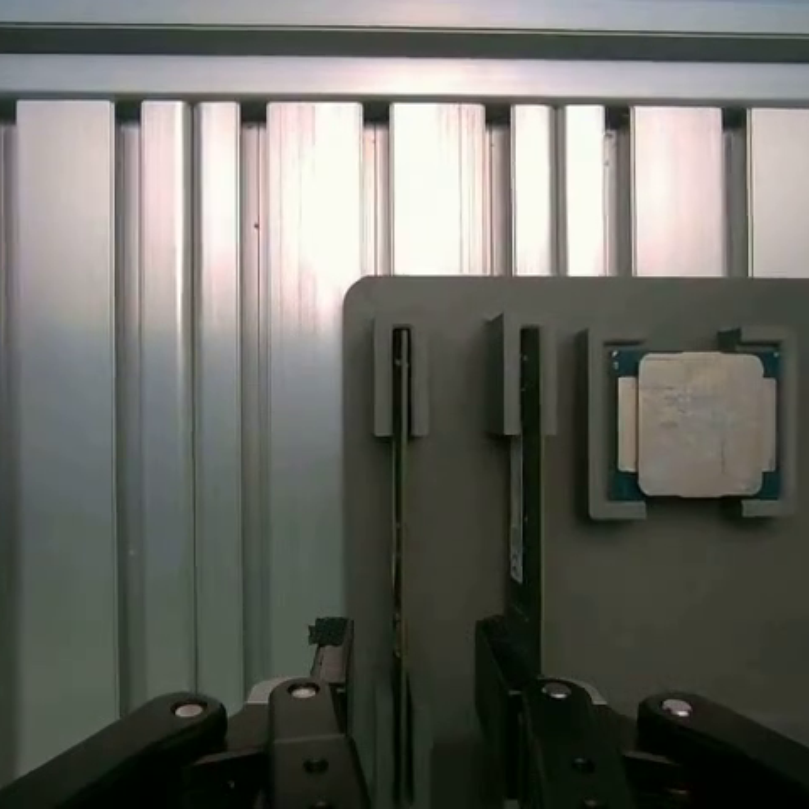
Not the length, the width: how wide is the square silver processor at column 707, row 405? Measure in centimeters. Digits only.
4.2
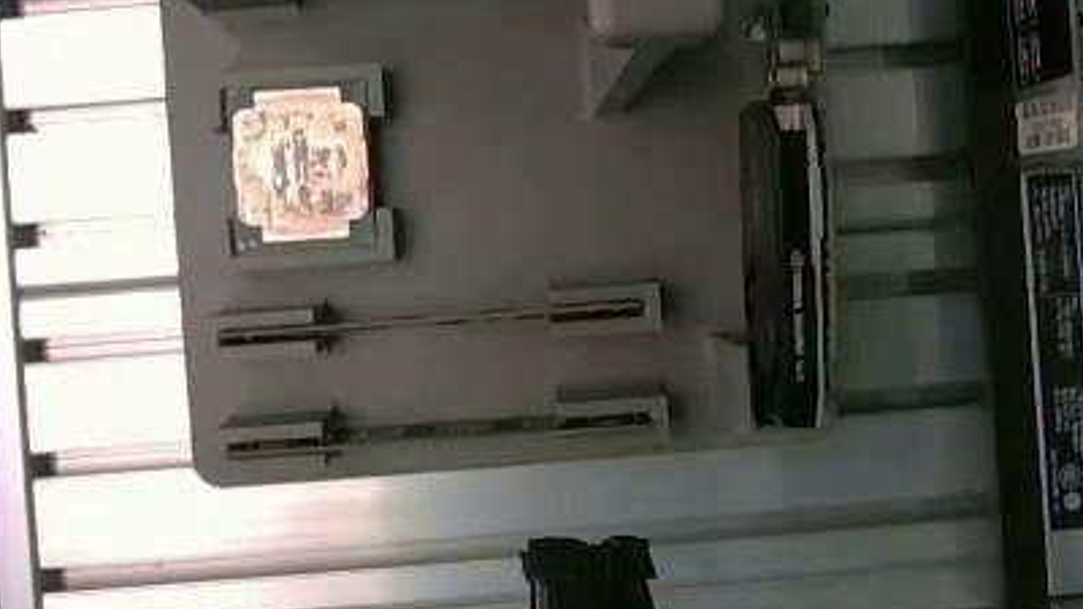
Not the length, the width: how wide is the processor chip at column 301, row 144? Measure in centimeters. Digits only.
4.3
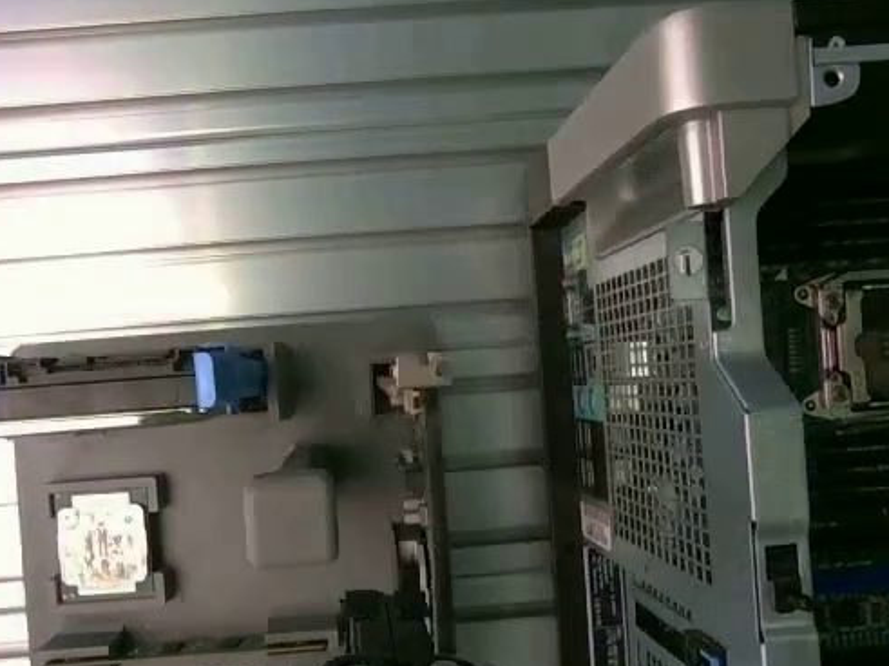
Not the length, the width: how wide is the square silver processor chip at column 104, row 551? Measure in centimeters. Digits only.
4.3
